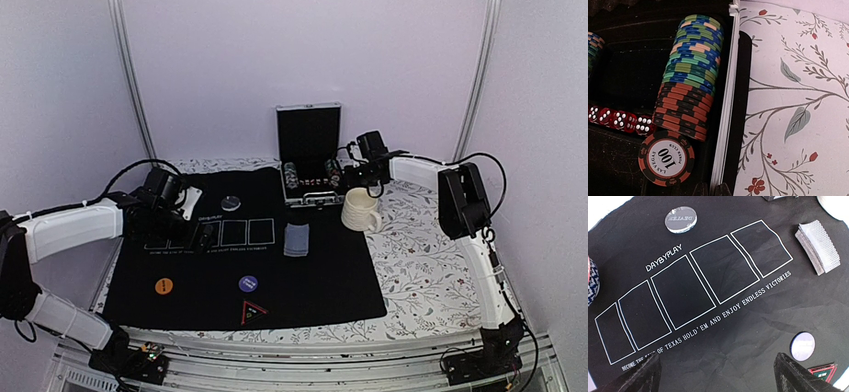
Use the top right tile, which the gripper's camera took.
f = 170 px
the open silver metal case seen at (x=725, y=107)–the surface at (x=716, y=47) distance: 4 centimetres.
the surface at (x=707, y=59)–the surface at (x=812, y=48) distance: 11 centimetres.
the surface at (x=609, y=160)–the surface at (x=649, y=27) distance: 13 centimetres.
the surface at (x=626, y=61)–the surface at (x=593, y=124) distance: 7 centimetres.
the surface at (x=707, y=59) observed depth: 11 centimetres.
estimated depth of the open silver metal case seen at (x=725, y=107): 10 centimetres.
